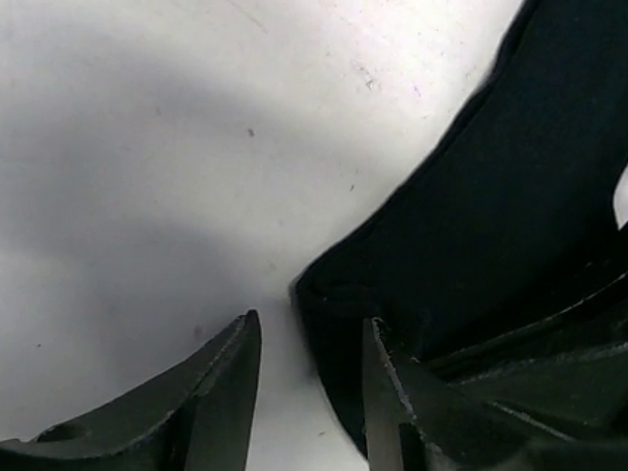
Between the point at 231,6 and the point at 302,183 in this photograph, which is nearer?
the point at 231,6

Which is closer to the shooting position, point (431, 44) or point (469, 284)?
point (431, 44)

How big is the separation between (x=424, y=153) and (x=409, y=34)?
0.034m

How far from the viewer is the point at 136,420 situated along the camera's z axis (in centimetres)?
7.9

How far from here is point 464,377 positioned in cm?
16.9

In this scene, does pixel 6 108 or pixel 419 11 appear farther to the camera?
pixel 419 11

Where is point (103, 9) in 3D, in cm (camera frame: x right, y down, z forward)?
(-4.0, -4.3, 11.2)

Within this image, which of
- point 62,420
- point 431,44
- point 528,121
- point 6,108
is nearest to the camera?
point 6,108

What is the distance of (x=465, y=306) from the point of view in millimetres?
192

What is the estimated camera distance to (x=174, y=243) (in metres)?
0.134

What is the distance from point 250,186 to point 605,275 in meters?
0.113

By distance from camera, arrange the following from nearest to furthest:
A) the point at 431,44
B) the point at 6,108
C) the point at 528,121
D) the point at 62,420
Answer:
the point at 6,108 → the point at 62,420 → the point at 431,44 → the point at 528,121

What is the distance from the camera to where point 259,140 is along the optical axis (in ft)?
0.453

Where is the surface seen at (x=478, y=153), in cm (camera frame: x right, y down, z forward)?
(5.1, -2.5, 17.8)

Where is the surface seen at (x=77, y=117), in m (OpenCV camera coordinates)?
(-0.046, -0.023, 0.115)

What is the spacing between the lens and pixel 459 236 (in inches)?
7.22

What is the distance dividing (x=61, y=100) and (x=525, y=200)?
0.479ft

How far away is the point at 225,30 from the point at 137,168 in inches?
1.38

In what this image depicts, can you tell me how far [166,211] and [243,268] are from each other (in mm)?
26

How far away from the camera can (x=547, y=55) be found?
17.9cm

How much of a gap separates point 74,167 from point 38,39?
0.024 meters

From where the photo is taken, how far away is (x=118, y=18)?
4.47 inches

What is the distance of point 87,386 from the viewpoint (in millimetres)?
134
